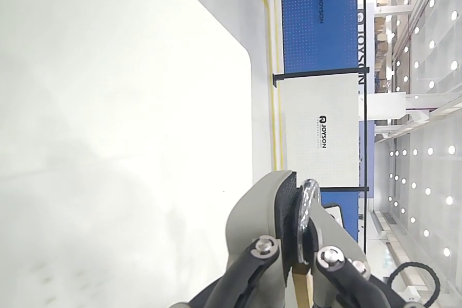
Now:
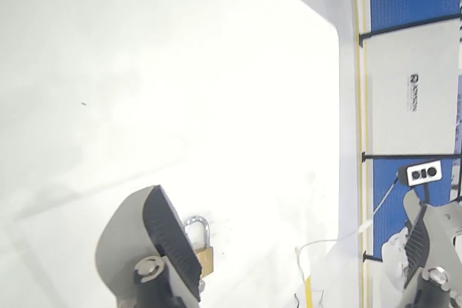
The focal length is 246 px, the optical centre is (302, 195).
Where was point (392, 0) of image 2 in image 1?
[302, 49]
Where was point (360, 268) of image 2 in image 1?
hidden
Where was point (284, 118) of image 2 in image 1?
[185, 135]
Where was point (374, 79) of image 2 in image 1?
[287, 117]
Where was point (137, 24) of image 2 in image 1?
out of view
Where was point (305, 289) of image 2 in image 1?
out of view
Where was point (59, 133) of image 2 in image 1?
out of view
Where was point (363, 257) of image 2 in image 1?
hidden
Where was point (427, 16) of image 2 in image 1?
[332, 67]
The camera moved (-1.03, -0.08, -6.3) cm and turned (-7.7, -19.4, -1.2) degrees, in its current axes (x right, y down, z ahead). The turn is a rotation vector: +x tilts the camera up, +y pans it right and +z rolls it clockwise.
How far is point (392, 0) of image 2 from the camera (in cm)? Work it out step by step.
In image 1: (302, 49)
Lens distortion: too large to triangulate
Depth: about 244.2 cm
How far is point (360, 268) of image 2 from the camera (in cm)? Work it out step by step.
In image 1: hidden, so can't triangulate
Depth: about 371.9 cm
